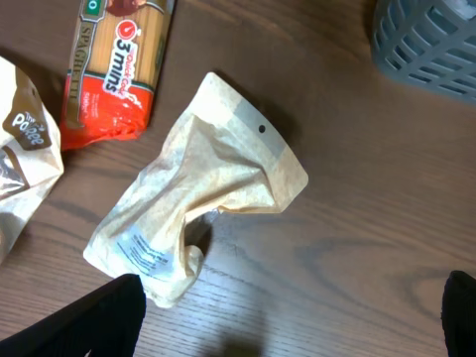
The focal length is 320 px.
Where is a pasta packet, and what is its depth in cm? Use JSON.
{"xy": [116, 60], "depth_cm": 29.7}
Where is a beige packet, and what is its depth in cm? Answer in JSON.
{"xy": [226, 168], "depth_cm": 29.5}
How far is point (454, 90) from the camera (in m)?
0.314
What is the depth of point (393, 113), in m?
0.348
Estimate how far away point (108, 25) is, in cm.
29.8
